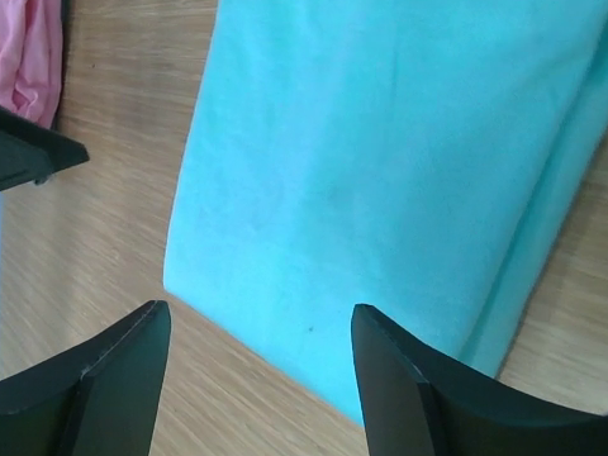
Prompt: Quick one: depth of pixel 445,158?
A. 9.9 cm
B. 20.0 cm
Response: B.

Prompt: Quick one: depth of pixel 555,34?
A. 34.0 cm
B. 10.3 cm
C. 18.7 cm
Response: C.

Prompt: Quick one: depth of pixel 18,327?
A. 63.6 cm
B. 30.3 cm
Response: A.

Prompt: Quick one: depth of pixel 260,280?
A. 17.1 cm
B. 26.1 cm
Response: B.

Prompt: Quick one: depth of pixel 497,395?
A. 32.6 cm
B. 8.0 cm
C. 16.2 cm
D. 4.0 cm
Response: B.

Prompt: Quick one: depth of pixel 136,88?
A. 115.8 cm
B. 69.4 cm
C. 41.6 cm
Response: C.

